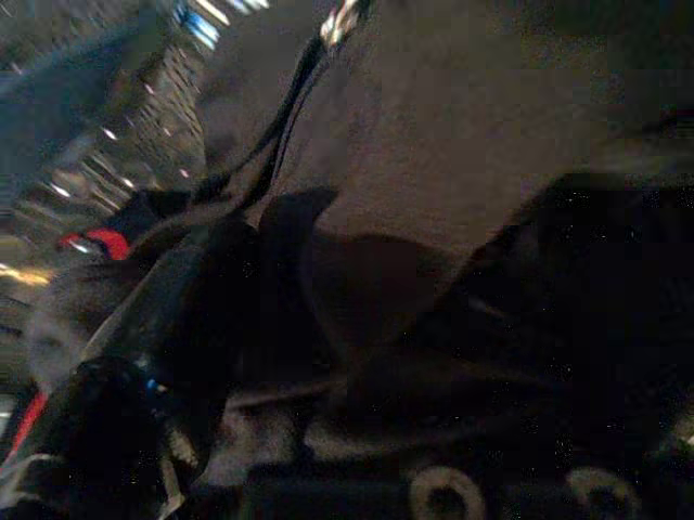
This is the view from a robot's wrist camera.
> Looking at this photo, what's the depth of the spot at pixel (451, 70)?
Roughly 6.6 centimeters from the viewpoint.
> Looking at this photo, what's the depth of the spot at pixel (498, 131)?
Roughly 6.4 centimeters from the viewpoint.
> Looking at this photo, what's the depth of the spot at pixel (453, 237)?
Roughly 7.2 centimeters from the viewpoint.
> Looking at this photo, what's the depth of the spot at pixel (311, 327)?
Roughly 8.1 centimeters from the viewpoint.
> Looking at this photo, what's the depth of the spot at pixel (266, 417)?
Roughly 8.0 centimeters from the viewpoint.
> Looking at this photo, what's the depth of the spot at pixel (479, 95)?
Roughly 6.4 centimeters from the viewpoint.
